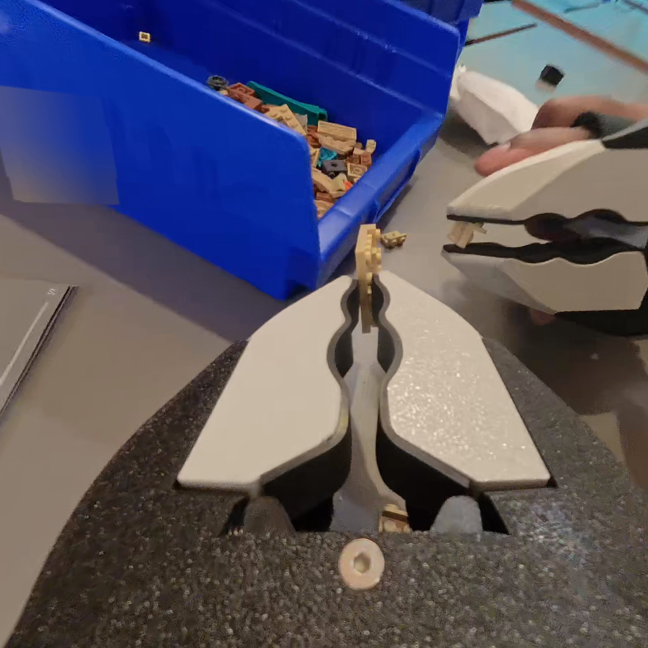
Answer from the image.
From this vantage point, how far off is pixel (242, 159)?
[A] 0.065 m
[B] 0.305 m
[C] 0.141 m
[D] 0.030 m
C
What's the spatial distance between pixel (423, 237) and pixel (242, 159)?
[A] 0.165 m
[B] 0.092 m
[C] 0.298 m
A
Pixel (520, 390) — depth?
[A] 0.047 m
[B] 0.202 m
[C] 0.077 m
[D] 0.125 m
C
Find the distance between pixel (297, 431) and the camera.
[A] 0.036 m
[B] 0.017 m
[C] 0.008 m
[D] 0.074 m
D
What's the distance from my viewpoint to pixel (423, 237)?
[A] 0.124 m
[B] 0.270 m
B
